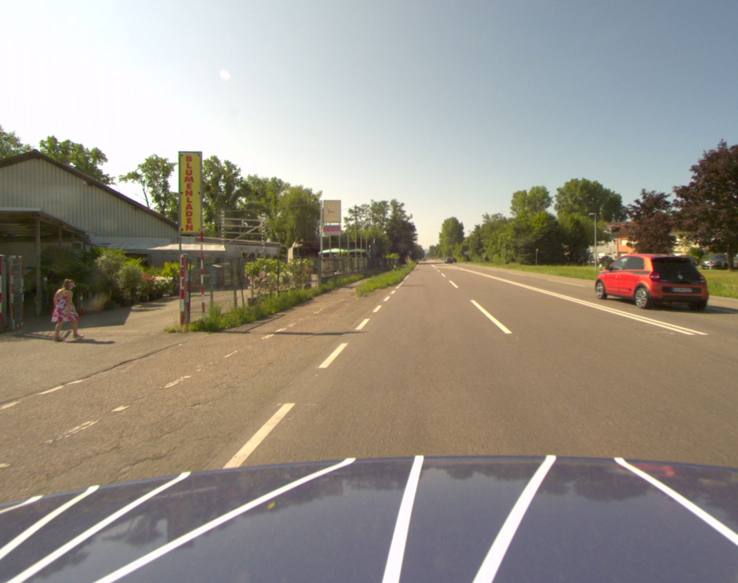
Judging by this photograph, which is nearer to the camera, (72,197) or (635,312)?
(635,312)

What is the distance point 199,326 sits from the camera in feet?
35.9

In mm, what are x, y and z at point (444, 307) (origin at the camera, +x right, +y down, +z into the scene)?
(2553, 506, 12667)

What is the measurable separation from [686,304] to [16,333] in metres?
16.3

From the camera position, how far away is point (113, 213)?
27.3 meters

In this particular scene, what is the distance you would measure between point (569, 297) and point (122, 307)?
1735cm

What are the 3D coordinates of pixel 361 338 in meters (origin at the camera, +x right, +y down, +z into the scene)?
(-0.10, 0.97, 8.51)

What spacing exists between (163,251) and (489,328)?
70.9ft

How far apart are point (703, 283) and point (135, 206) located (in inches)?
1187

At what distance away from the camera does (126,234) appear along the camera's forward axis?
27679 millimetres

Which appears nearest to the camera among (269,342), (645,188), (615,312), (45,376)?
(45,376)

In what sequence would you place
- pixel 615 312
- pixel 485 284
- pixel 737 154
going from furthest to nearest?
pixel 737 154
pixel 485 284
pixel 615 312

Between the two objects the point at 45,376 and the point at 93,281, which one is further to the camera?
the point at 93,281

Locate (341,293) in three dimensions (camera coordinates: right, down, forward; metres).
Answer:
(-1.24, 0.05, 20.46)

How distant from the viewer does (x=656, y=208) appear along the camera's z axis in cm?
4290

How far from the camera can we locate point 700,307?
24.6ft

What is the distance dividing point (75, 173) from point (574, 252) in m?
66.5

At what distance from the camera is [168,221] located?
1105 inches

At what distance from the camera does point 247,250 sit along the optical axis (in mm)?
31119

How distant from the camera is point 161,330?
11.3 metres

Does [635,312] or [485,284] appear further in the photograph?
[485,284]

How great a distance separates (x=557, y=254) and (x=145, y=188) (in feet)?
261

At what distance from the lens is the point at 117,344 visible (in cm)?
990
